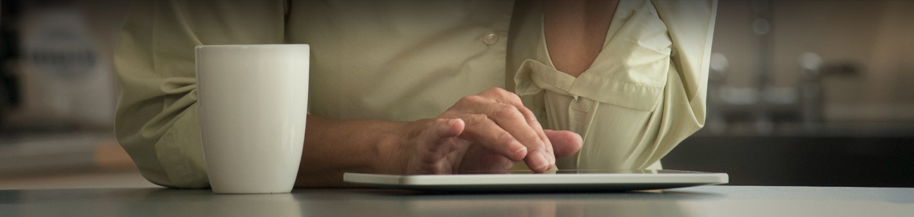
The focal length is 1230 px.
1. the depth at the white ceramic mug at pixel x=252, y=114? Answer in a sentence.
Seen from the camera, the white ceramic mug at pixel x=252, y=114 lies at a depth of 33.9 inches.
2. the depth at the tablet at pixel x=543, y=181? Answer in a sentence.
Seen from the camera, the tablet at pixel x=543, y=181 lies at a depth of 31.5 inches.
3. How wide does the white ceramic mug at pixel x=252, y=114 measure? Answer in a sentence.
The white ceramic mug at pixel x=252, y=114 has a width of 2.9 inches.
4. I need the length of the tablet at pixel x=543, y=181. Answer in a sentence.
The overall length of the tablet at pixel x=543, y=181 works out to 9.8 inches.
5. Can you estimate how far the white ceramic mug at pixel x=252, y=114 is from the tablet at pixel x=543, y=181? Answer in a sentence.
A string stretched from the tablet at pixel x=543, y=181 to the white ceramic mug at pixel x=252, y=114 would measure 8.4 inches.
